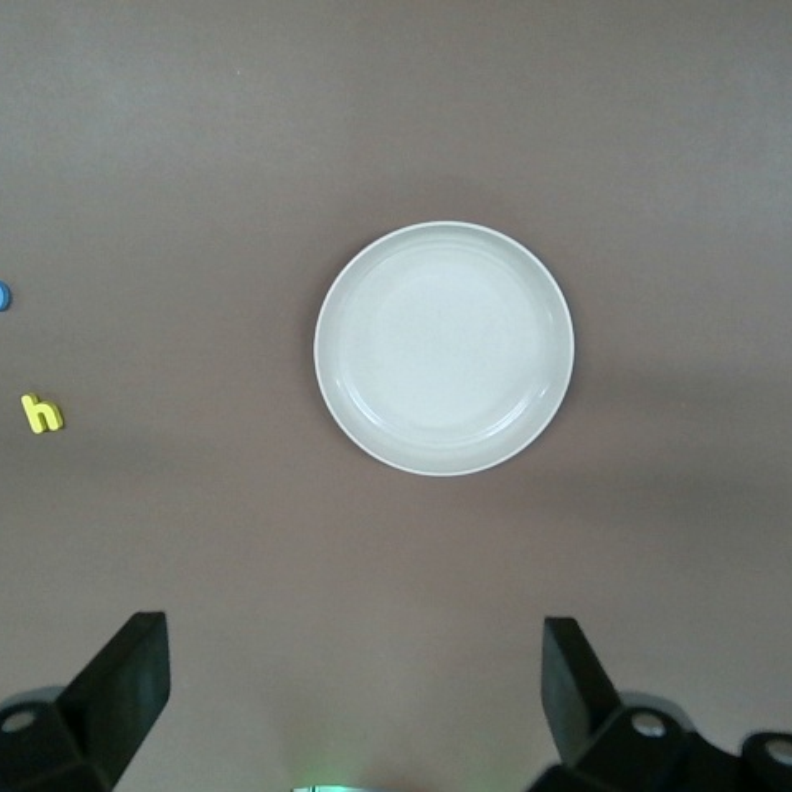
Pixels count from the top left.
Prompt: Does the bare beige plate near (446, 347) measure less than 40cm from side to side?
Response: yes

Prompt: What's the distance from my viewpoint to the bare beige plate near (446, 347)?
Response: The estimated depth of the bare beige plate near (446, 347) from the camera is 20.0in.

